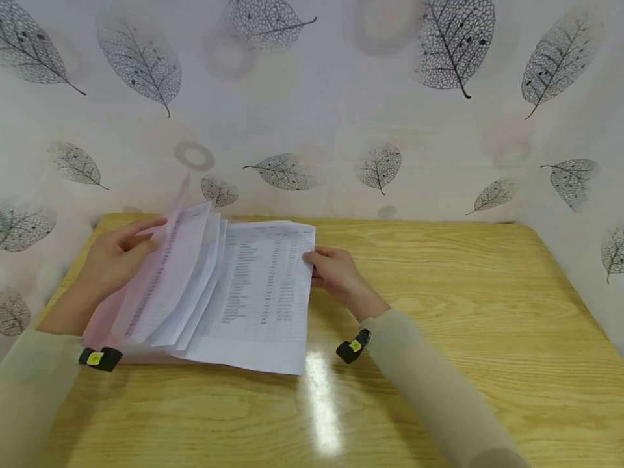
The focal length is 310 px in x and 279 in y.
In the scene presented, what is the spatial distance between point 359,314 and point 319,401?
0.15 metres

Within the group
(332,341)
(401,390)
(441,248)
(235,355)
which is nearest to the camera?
(401,390)

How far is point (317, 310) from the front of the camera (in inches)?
22.31

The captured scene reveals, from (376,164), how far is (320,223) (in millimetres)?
214

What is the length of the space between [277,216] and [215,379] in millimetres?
389

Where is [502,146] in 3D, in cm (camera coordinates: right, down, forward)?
(33.3, -17.1, 55.9)

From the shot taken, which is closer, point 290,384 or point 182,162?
point 290,384

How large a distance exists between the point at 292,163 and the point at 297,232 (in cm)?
14.3

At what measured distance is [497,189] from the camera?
65.5 centimetres

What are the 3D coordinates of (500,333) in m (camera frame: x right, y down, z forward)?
(0.326, 0.191, 0.553)

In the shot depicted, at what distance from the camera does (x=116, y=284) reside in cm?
37.1

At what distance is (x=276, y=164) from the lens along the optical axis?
0.57 metres

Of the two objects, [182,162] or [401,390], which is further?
[182,162]

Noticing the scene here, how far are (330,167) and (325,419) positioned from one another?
1.505 ft

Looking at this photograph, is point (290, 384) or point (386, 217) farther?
point (386, 217)

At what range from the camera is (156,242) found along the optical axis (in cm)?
42.5

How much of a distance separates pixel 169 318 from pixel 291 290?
187 millimetres

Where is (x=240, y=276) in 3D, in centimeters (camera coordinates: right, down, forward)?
(-12.9, 8.4, 54.6)

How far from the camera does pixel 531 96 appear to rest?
49.1 centimetres

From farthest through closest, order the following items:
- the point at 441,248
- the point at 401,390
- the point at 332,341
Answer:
the point at 441,248 > the point at 332,341 > the point at 401,390

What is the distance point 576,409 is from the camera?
1.565ft

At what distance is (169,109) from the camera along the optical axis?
1.562ft

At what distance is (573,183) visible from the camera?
2.032ft
